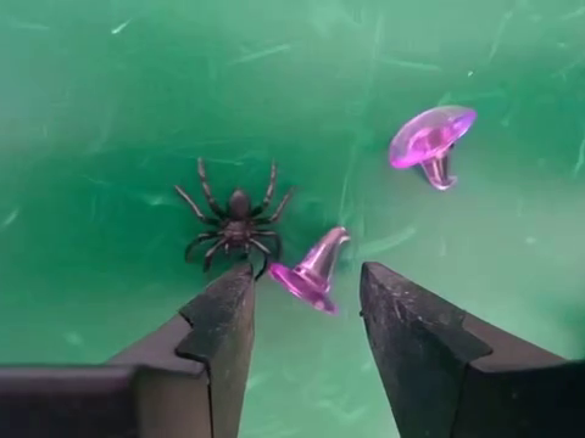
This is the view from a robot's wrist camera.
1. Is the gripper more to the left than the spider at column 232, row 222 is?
no
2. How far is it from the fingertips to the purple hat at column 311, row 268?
I estimate 0.6 centimetres.
